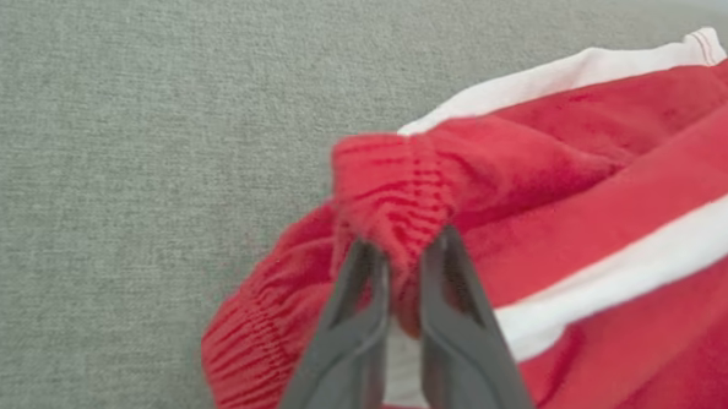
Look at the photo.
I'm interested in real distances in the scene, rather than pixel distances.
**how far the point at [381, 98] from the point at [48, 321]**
4.6 inches

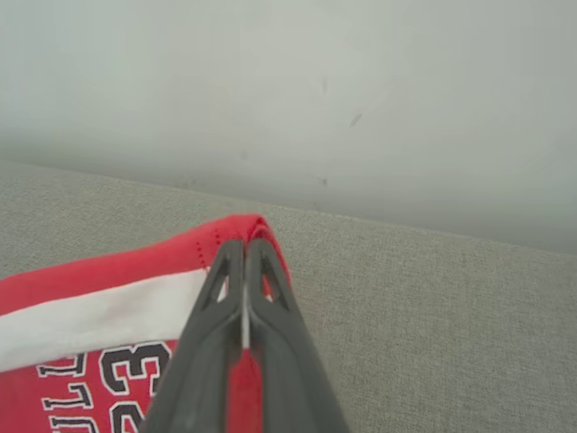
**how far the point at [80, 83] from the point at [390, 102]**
13.3 inches

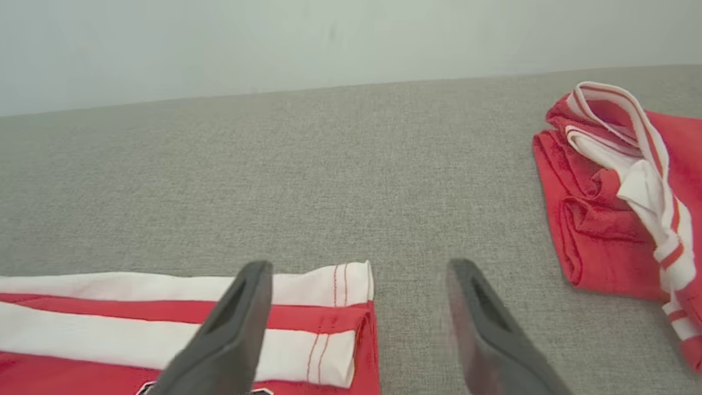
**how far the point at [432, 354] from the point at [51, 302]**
7.1 inches

